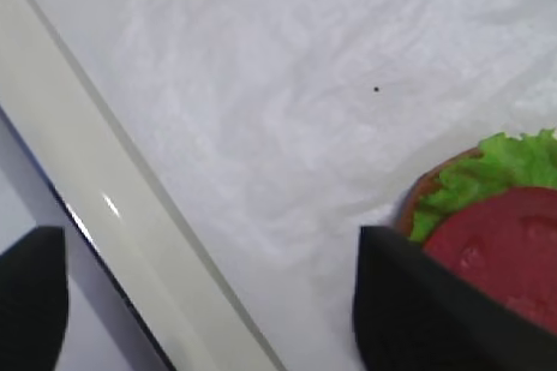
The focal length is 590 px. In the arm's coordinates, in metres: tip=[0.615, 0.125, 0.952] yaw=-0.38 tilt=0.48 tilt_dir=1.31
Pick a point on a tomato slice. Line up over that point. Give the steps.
Tomato slice: pixel (527, 262)
Spot straight below the gripper: (228, 231)
Error right in the image ~ 0.105 m
Error up in the image ~ -0.009 m
Image right, in the arm's axes = (cos(yaw), sin(yaw)) = (cos(-0.38), sin(-0.38)) = (0.929, -0.371)
Image up, in the arm's axes = (-sin(yaw), cos(yaw)) = (0.371, 0.929)
Move = error right * image right + error up * image up = 0.105 * (0.929, -0.371) + (-0.009) * (0.371, 0.929) = (0.094, -0.047) m
Target = tip + move = (0.615, 0.125) + (0.094, -0.047) = (0.709, 0.078) m
Length of the move = sqrt(0.094**2 + (-0.047)**2) = 0.105 m
Lined up before moving (within 0.02 m)? 0.105 >= 0.02, so no
